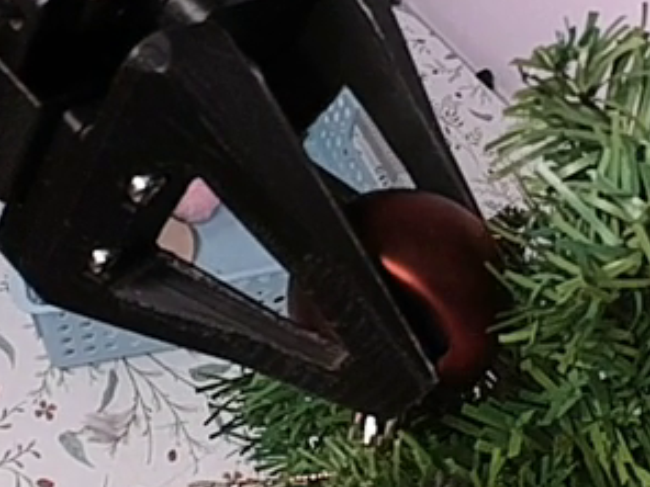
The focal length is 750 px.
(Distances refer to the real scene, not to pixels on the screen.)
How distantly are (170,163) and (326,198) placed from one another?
27 millimetres

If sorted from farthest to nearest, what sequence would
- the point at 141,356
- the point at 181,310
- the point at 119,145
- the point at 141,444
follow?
the point at 141,356
the point at 141,444
the point at 181,310
the point at 119,145

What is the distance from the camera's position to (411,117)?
169 mm

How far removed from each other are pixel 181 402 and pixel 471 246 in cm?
38.8

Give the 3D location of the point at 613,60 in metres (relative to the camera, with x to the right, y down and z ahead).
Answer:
(0.059, -0.036, 0.141)

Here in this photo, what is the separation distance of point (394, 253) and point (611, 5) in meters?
0.614

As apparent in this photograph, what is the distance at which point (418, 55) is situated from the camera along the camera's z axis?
827 mm

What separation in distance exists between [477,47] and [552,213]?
744mm

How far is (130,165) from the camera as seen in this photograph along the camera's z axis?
12.1 cm

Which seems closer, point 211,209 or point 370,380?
point 370,380

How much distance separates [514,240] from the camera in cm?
15.1

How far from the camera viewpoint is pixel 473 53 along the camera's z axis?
0.850 m

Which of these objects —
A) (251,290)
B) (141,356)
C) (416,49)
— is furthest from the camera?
(416,49)

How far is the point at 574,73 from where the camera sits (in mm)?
142

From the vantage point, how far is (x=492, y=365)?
0.149m

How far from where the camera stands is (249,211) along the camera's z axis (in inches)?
4.80

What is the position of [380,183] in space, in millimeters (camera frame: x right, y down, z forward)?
(46, -49, 608)

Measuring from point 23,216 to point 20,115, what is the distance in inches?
0.94

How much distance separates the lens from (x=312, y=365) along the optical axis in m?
0.139

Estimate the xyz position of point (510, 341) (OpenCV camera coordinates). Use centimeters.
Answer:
(3.7, 2.0, 14.6)

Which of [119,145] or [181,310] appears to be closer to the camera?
[119,145]

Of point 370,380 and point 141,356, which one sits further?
point 141,356
